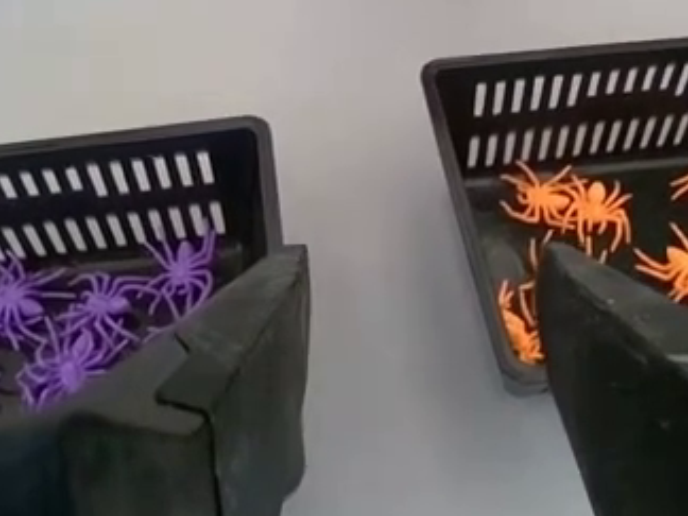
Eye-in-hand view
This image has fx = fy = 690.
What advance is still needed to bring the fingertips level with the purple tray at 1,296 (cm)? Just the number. 10.5
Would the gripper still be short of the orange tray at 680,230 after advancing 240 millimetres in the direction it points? no
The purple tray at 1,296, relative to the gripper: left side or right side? left
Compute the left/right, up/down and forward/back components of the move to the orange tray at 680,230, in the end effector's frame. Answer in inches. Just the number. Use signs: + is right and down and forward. (4.2, 2.1, 5.3)
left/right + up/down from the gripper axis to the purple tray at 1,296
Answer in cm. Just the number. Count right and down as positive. (-13.1, 6.5)
